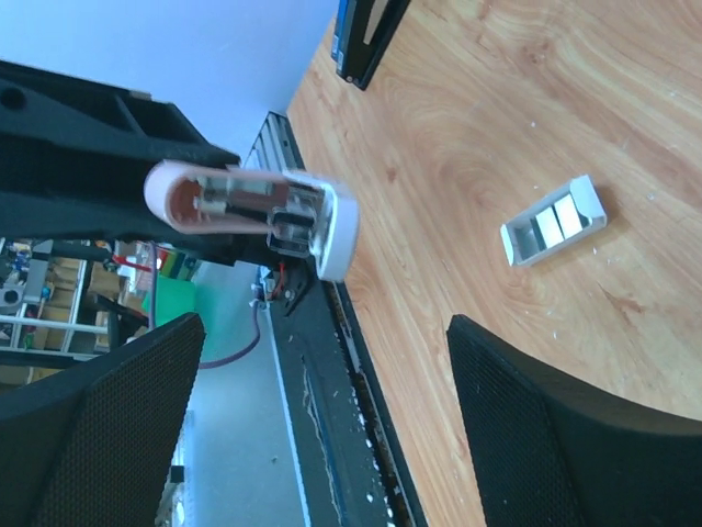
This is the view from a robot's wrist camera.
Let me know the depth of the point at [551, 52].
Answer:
330 millimeters
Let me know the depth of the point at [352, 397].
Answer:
445 millimeters
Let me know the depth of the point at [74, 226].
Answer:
170 millimeters
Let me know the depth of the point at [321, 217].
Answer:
158 millimeters
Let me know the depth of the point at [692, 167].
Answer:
239 millimeters
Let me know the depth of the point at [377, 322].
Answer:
437 millimeters
